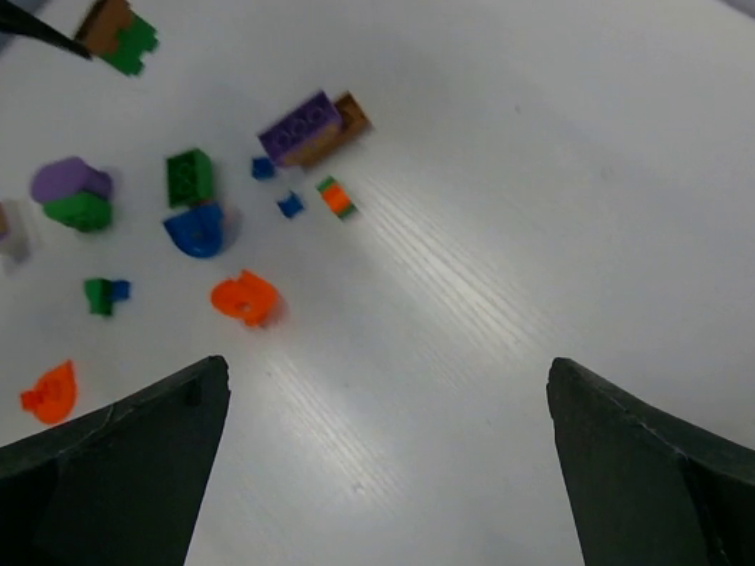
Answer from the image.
[request] Which way should the camera pan to bring the green brick at [189, 173] to the middle of the frame: left or right?
A. right
B. left
[reply] B.
[request] Would pulling the green brick at [189, 173] to the left bring it closer to the centre of the photo?
A. no
B. yes
[reply] A.
[request] In OpenGL-style texture coordinates with v = 0 at the bottom of the image, which has the greater v, the green brick at [189, 173] or the brown lego at [110, 16]?
A. the brown lego
B. the green brick
[reply] A.
[request] Suppose the arm on whichever side of the frame is closer handles the brown lego at [110, 16]. Is that the right-side arm?
A. no
B. yes
[reply] A.
[request] Is it false that the brown lego at [110, 16] sits right of the photo's centre?
A. no
B. yes
[reply] B.
